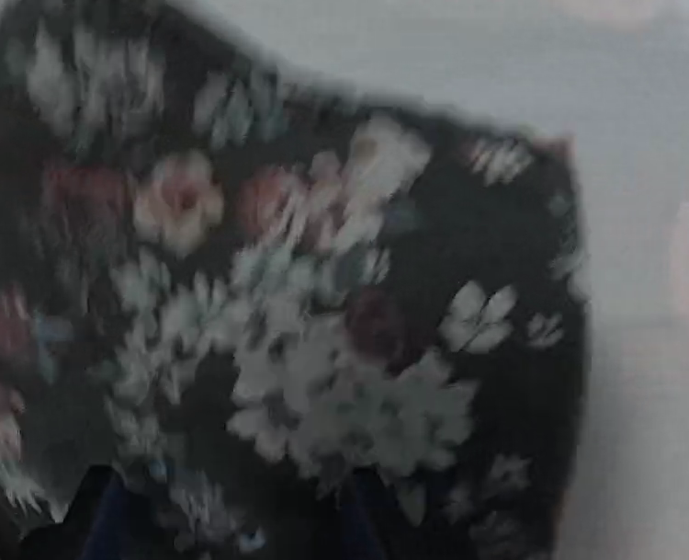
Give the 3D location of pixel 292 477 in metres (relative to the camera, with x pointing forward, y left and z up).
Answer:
(0.124, 0.011, -0.045)

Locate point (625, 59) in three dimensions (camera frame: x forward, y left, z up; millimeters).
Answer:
(205, -122, 93)

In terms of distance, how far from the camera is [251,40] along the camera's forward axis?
211mm

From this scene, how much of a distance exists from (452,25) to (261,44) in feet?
0.254

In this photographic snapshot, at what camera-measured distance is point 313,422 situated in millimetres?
127

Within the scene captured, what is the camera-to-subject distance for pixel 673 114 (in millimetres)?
193

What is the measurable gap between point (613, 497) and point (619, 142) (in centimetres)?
12.1

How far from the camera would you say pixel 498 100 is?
19.4cm

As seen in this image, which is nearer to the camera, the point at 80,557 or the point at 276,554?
the point at 80,557

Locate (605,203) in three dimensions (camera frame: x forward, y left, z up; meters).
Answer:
(0.175, -0.089, 0.026)

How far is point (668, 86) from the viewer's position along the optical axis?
0.199m

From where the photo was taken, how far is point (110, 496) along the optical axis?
0.094 m

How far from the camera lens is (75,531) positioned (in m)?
0.081

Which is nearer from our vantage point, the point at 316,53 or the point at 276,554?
the point at 276,554

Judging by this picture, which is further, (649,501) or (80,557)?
(649,501)

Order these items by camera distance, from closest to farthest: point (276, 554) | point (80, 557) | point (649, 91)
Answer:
point (80, 557) → point (276, 554) → point (649, 91)

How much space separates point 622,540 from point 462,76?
0.531 feet

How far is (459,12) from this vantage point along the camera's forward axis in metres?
0.215

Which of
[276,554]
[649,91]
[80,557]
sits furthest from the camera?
[649,91]

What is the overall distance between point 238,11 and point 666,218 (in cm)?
18.4

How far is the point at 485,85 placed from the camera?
0.197 meters

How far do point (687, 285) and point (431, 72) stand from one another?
0.117 metres

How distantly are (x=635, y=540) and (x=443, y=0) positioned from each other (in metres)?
0.210
